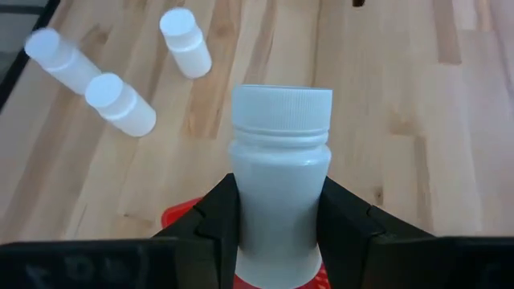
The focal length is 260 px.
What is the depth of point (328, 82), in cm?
30.2
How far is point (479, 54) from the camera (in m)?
0.299
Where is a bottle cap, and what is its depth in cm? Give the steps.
Position in the image: (49, 49)
Endpoints: (37, 61), (60, 36)
Span in the image = √((60 - 37)² + (61 - 36)²) = 34 px
Physical span ≈ 3.4 cm
Distance = focal length · physical span / span in the image = 260 · 3.4 / 34 = 26.0 cm
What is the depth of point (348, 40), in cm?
32.0
